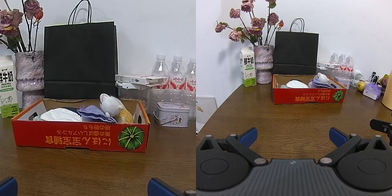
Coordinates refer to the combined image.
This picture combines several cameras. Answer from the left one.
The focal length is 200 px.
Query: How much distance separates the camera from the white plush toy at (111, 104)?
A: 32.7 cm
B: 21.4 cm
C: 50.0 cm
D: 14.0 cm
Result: C: 50.0 cm
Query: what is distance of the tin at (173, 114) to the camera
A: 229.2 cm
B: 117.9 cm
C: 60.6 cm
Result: C: 60.6 cm
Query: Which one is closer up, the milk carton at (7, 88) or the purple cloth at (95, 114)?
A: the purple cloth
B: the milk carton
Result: A: the purple cloth
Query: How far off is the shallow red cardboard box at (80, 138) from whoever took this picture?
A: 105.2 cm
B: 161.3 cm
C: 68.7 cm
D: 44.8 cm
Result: D: 44.8 cm
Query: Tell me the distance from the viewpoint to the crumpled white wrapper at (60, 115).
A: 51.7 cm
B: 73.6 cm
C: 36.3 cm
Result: A: 51.7 cm
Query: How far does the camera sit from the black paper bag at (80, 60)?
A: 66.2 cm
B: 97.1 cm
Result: A: 66.2 cm
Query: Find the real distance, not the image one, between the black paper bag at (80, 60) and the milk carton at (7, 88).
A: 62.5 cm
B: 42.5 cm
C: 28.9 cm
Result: C: 28.9 cm
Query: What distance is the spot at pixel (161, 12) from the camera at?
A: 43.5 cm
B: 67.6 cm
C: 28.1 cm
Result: B: 67.6 cm
